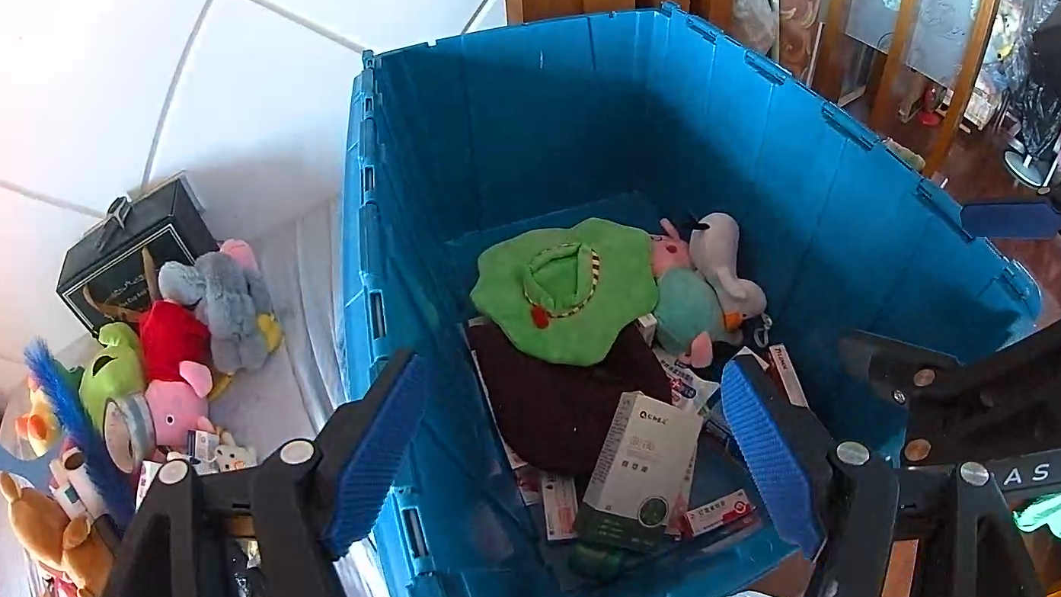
Destination is the blue crate at x=637, y=118. Moving the pink pig plush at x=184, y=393 there: closer to the camera or farther from the camera?
farther
The pink pig plush stays where it is. Does the blue crate at x=637, y=118 need to be moved left or right to reach it?
left
The pink pig plush stays where it is. Does the green plush hat need to be moved left or right to reach it?
left
in the photo, does the pink pig plush have to go down or up to get to the blue crate at x=637, y=118?
up
Where is the blue crate at x=637, y=118 vertically in the frame compared to the green plush hat, up or down?
up
Is the green plush hat narrower than a width of 31 centimetres? Reply YES or NO.
YES
